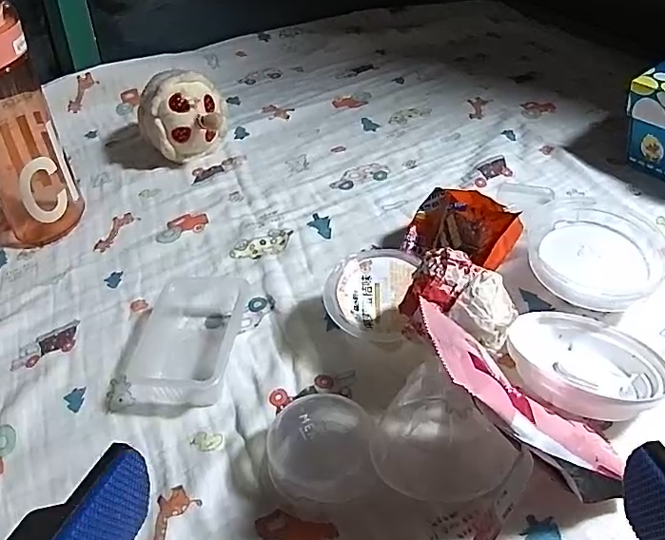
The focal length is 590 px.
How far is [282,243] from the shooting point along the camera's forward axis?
1.443 ft

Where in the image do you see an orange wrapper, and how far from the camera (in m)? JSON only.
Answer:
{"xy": [468, 227], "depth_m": 0.355}

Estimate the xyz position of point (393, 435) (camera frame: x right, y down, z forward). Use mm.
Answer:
(31, 87, 298)

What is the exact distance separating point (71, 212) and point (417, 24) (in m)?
0.537

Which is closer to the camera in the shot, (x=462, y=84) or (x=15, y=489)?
(x=15, y=489)

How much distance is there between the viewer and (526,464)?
8.24 inches

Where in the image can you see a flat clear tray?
(183, 341)

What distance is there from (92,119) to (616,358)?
61.0cm

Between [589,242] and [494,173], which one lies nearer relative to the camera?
[589,242]

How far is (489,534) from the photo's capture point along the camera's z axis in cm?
21.1

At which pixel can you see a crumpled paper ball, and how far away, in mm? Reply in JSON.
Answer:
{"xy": [482, 303], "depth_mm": 266}

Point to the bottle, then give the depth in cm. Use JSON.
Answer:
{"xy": [11, 123], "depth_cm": 41.2}

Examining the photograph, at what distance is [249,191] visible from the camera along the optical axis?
1.634 ft

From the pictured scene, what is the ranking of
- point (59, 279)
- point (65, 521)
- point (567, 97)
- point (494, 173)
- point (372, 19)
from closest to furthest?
point (65, 521) → point (59, 279) → point (494, 173) → point (567, 97) → point (372, 19)

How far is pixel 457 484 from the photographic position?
27.1 centimetres

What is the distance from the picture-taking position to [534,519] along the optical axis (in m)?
0.248

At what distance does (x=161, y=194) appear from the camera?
0.513 meters

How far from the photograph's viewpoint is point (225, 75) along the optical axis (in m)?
0.704

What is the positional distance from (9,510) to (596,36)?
870 mm

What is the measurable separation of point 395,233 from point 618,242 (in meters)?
0.163

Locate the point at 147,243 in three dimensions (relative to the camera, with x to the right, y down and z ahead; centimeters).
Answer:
(-14.9, -2.1, 45.7)
